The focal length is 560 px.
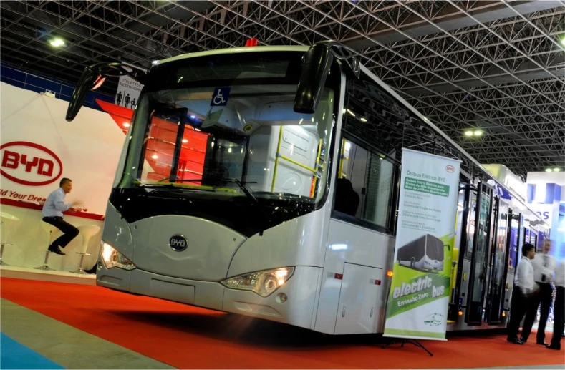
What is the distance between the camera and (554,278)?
9266mm

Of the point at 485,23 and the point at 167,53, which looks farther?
the point at 167,53

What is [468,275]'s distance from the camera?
8.09 m

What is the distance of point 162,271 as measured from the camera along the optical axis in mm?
4941

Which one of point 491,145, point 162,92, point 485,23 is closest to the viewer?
point 162,92

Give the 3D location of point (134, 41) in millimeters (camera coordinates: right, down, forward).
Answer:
(-5697, -5532, 21703)

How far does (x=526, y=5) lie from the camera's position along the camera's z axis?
14164 millimetres

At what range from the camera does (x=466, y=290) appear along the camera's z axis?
8031 millimetres

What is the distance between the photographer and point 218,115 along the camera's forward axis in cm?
518

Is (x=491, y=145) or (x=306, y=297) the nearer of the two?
(x=306, y=297)

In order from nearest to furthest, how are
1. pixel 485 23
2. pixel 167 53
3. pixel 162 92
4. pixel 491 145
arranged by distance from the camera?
pixel 162 92 < pixel 485 23 < pixel 167 53 < pixel 491 145

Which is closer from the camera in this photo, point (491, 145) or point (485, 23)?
point (485, 23)

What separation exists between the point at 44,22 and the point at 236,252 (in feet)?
60.7

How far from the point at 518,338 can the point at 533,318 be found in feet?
2.98

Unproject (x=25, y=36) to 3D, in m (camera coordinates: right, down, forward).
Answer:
(-10.31, -5.95, 22.66)

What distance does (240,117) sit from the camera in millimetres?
5062

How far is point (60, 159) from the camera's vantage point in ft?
33.5

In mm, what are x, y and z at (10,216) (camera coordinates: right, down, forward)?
(-4435, 514, 9203)

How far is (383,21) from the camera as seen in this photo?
16.4 metres

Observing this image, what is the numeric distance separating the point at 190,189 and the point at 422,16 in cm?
1265

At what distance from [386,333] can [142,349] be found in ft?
8.80

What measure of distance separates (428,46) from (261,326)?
47.8 ft

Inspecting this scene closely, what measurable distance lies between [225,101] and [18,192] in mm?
6092
